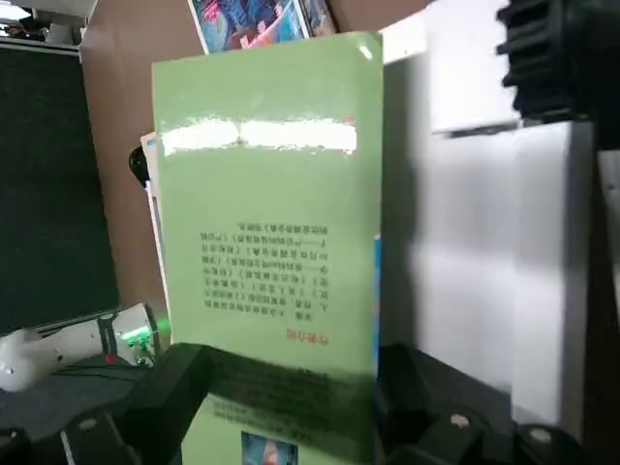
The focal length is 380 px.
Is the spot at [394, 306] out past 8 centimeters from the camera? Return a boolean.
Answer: true
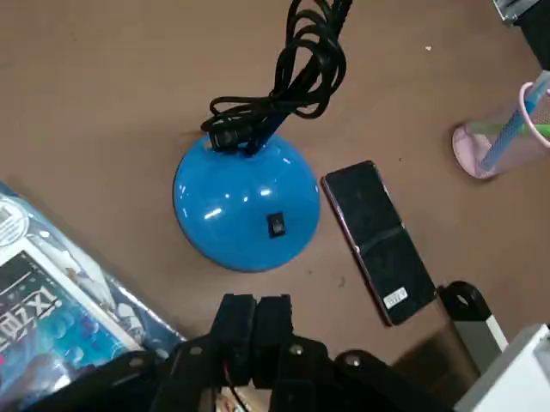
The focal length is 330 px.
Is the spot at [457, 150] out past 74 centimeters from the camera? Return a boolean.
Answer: false
